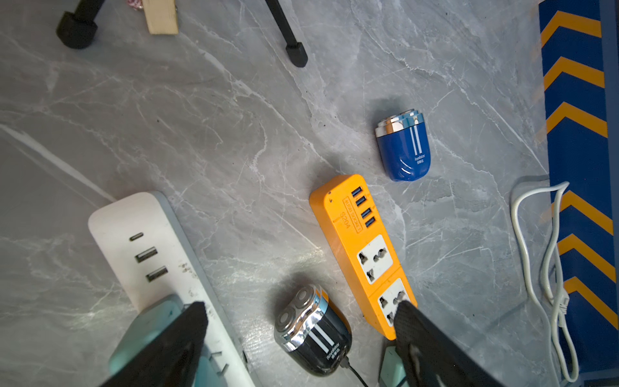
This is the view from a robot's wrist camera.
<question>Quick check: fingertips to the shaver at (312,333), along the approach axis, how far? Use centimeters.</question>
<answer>5.0 cm</answer>
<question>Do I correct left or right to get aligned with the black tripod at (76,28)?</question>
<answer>left</answer>
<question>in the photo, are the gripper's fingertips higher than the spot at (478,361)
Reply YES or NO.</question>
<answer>YES</answer>
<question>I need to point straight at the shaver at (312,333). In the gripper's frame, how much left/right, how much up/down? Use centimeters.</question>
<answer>right: 0.9 cm, then down: 9.6 cm</answer>
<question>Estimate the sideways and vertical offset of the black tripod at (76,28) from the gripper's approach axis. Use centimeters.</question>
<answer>left: 14.4 cm, then up: 11.2 cm</answer>
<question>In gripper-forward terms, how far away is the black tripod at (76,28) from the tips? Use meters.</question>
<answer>0.104 m</answer>
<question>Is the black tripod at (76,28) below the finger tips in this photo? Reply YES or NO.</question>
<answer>NO</answer>
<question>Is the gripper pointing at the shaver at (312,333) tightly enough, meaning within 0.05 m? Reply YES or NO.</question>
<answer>NO</answer>
